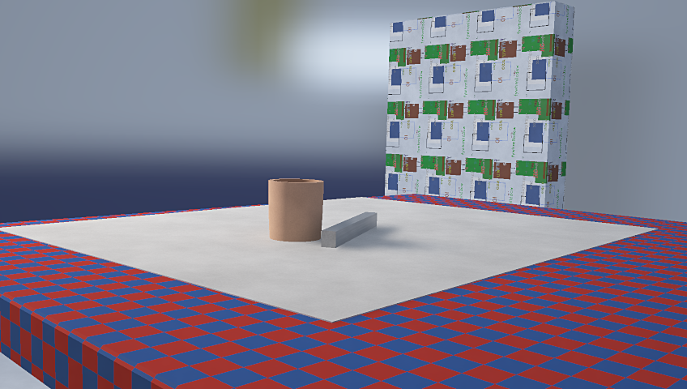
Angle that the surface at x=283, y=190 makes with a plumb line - 0°
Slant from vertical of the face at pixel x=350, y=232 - 0°
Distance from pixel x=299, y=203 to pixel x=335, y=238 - 4 cm
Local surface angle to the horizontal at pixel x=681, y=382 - 0°
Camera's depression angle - 5°
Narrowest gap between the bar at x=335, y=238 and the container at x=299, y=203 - 1 cm
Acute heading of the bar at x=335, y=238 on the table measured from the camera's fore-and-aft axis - 16°
